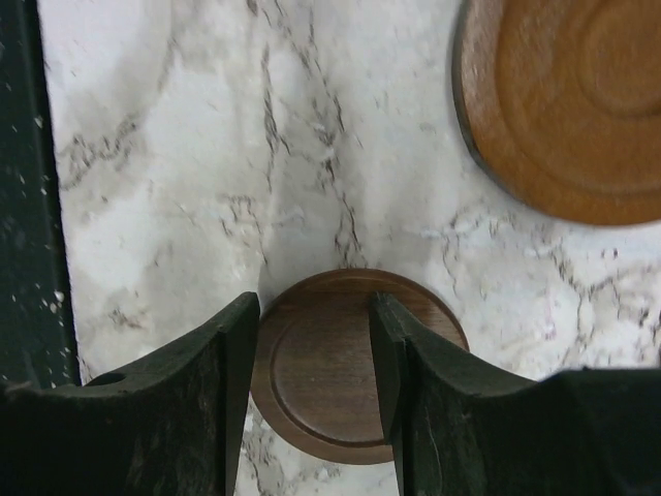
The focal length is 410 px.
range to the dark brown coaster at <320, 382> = 0.165 metres
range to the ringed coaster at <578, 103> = 0.126 metres
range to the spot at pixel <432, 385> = 0.069 metres
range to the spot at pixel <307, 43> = 0.131 metres
